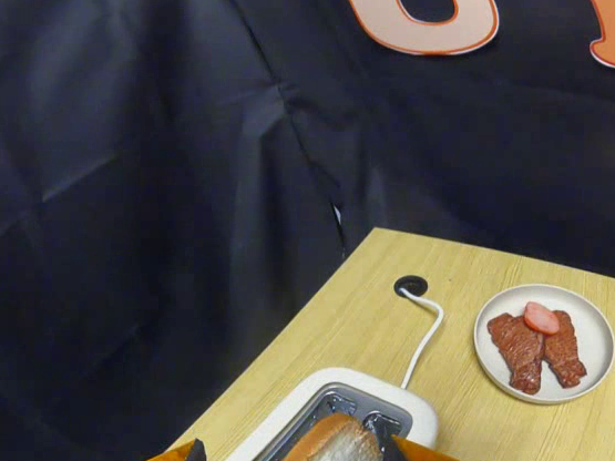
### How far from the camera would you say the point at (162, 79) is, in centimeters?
71.1 centimeters.

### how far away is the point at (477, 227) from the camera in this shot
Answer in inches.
30.2 inches.

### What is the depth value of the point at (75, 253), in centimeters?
61.5 centimeters.

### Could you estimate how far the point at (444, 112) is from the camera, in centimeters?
66.1 centimeters.

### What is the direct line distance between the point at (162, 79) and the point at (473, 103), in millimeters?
641 millimeters.

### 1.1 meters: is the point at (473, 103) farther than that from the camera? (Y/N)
N.

